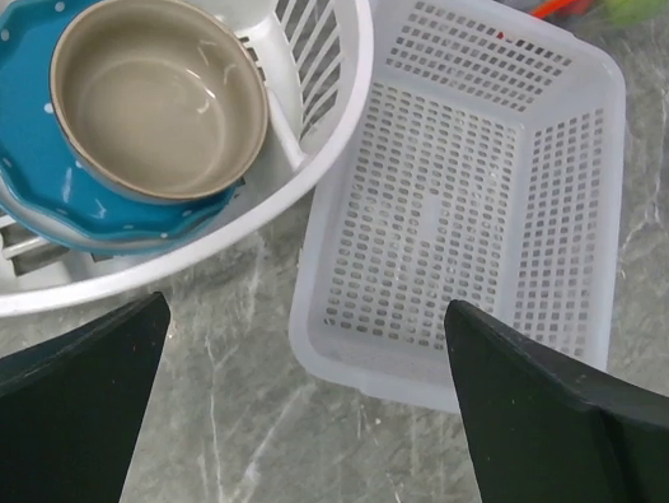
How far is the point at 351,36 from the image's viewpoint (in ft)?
1.15

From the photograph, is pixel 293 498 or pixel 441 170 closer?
pixel 293 498

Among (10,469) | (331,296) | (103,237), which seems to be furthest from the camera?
(331,296)

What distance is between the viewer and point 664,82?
63.0 centimetres

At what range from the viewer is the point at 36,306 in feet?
0.85

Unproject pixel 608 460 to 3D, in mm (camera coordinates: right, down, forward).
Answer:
(36, 27, 65)

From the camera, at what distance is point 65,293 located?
0.26 meters

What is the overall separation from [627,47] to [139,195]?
2.030ft

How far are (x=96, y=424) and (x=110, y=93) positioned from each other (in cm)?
31.7

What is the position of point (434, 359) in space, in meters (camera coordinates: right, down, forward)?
(0.096, 0.104, 0.482)

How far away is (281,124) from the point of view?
0.37m

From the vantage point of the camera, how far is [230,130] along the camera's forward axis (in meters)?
0.39

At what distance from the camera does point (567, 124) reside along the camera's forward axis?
503 mm

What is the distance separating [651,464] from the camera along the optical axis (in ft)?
0.19

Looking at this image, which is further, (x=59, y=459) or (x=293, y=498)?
(x=293, y=498)

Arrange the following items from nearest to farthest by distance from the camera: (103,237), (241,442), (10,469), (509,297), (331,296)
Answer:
(10,469) → (103,237) → (241,442) → (331,296) → (509,297)

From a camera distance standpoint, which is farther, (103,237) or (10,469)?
(103,237)

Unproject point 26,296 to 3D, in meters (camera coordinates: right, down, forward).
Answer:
(-0.164, 0.024, 0.259)

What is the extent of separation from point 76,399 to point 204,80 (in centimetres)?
33.7

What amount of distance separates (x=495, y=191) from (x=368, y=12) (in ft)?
0.85

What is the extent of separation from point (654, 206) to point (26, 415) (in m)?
0.67

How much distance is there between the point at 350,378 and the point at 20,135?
0.931 ft

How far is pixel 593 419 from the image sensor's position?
0.228 feet
